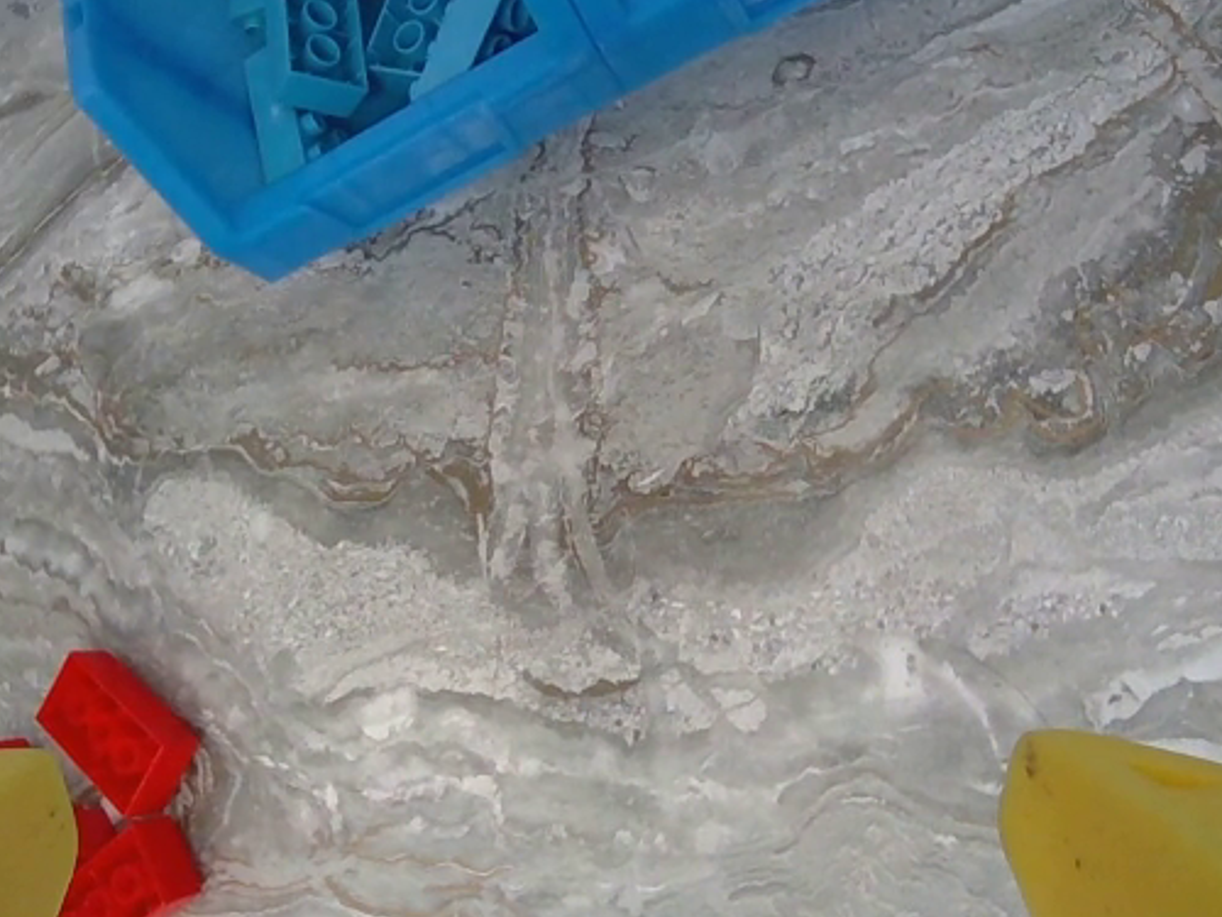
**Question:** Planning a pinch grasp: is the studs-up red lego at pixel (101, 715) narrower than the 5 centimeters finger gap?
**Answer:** yes

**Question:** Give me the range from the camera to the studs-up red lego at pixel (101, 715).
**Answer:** 36.4 centimeters

